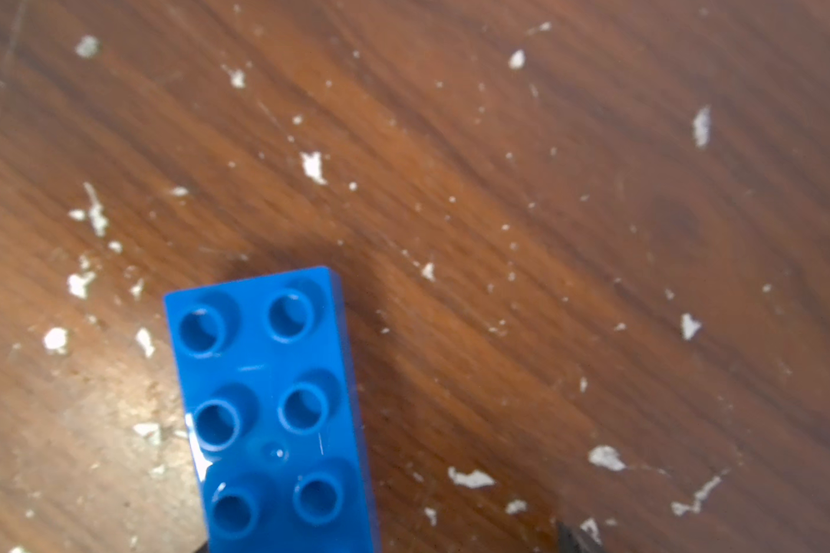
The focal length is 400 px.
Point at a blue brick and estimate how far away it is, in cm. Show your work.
Location: (260, 335)
Endpoints: (195, 462), (362, 432)
Size in pixels = sqrt((362 - 195)**2 + (462 - 432)**2) = 170 px
True size ~ 3.3 cm
Depth = focal length * true size / size in pixels = 400 * 3.3 / 170 = 7.8 cm
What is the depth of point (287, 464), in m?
0.08
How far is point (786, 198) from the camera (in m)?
0.10
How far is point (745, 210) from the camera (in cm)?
9.7
